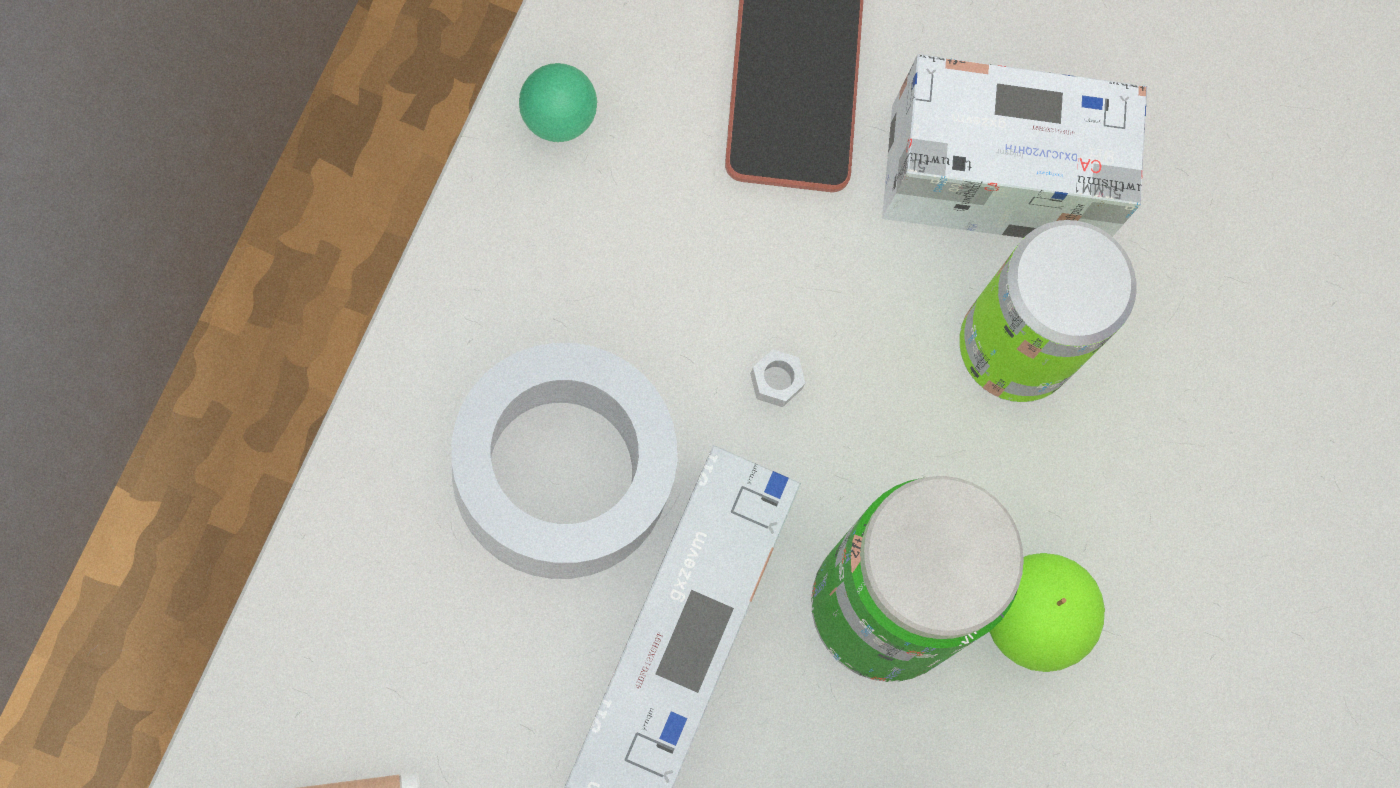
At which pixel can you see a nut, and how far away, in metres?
(785,364), 1.200 metres

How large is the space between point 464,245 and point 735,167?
0.510 feet

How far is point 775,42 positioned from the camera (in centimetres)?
124.9

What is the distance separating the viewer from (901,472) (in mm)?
1201

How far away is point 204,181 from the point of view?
1815 millimetres

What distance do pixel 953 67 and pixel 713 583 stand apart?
0.996 feet

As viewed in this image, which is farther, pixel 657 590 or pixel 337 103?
pixel 337 103

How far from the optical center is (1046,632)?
113.2cm

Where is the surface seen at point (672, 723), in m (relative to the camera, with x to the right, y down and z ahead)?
(-0.014, 0.165, 1.111)

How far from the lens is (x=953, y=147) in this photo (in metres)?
1.171

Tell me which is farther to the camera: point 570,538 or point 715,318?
point 715,318

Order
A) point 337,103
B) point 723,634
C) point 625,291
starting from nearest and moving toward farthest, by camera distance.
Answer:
point 723,634
point 625,291
point 337,103

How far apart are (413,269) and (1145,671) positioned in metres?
0.449

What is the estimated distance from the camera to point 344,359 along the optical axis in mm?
1996

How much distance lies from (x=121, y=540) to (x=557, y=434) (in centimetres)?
86.8

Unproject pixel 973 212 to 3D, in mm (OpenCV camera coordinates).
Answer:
(149, -99, 1211)

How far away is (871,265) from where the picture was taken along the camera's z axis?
1.230 m

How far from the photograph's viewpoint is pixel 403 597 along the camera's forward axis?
115.7 centimetres
